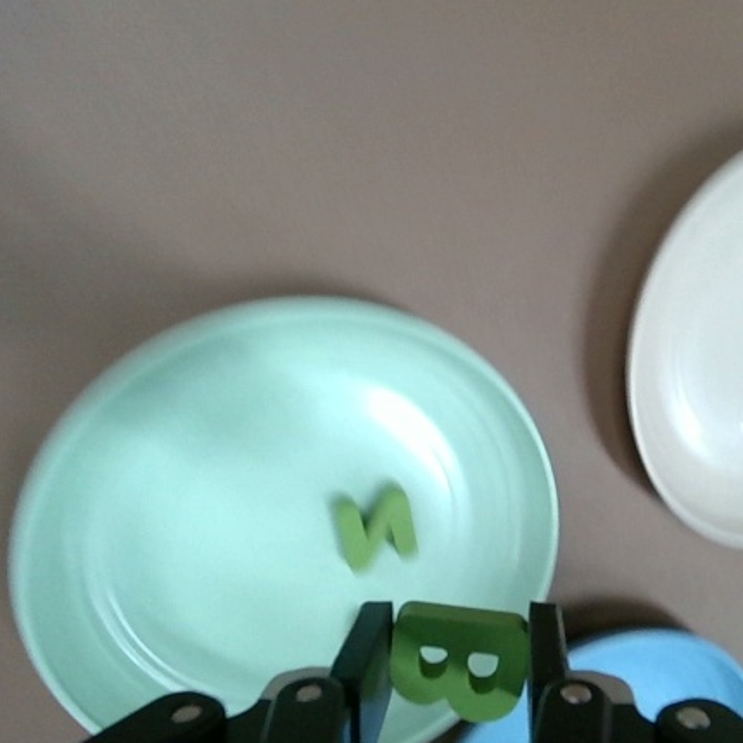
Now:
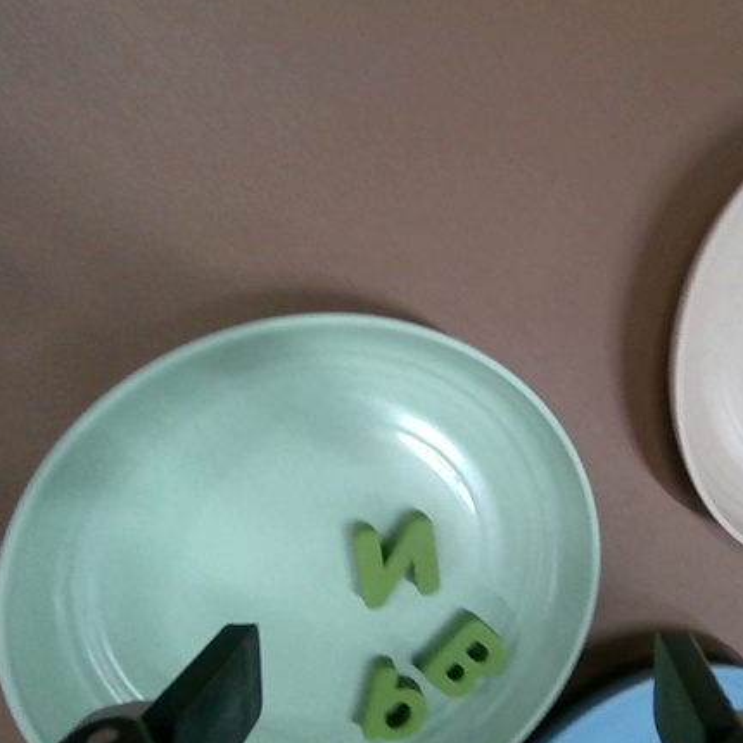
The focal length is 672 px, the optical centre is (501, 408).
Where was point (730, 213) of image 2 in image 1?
[684, 222]
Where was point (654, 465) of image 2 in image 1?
[611, 449]
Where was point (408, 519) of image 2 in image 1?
[386, 490]
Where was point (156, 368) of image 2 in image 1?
[162, 348]
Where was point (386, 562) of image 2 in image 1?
[367, 531]
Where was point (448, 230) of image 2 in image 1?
[428, 230]
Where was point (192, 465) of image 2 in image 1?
[190, 437]
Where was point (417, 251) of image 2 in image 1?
[400, 248]
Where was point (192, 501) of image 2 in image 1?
[189, 470]
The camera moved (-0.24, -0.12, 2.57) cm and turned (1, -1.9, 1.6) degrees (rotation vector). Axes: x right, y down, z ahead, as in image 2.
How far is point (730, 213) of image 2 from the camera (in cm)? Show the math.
Same point in image 1: (684, 222)
Lens distortion: small
Corrected for the turn = (684, 222) rotated by (-1, 1.9, -1.6) degrees = (702, 228)
Parallax in x = 702 - 730 = -28 px
Pixels from centre = 702 - 501 = 201 px
Depth = (focal length * move right - pixels from centre * move ahead) / parallax = (672 * (-0.24) - 201 * 2.57) / (-28) = (-161.28 - 516.57) / (-28) = -677.85 / (-28) = 24.2 cm
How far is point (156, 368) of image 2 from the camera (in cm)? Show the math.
Same point in image 1: (162, 348)
Lens distortion: small
Corrected for the turn = (162, 348) rotated by (-1, 1.9, -1.6) degrees = (189, 370)
Parallax in x = 189 - 156 = 33 px
Pixels from centre = 189 - 501 = -312 px
Depth = (focal length * move right - pixels from centre * move ahead) / parallax = (672 * (-0.24) - (-312) * 2.57) / 33 = (-161.28 - (-801.84)) / 33 = 640.56 / 33 = 19.4 cm
